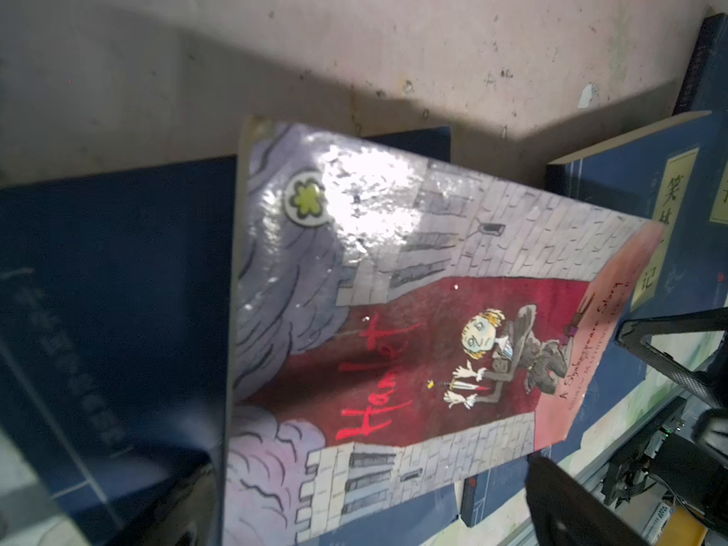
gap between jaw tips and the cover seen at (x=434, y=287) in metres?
0.054 m.

